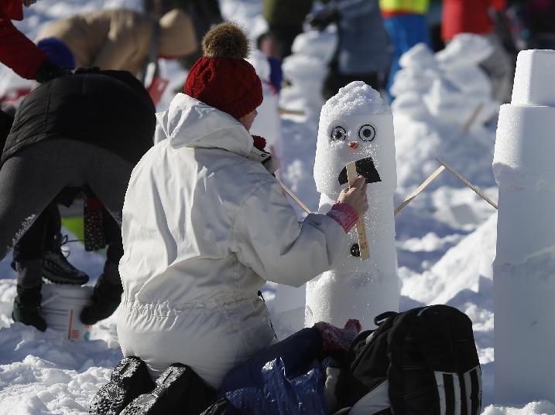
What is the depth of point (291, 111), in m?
19.406
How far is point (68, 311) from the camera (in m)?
9.617
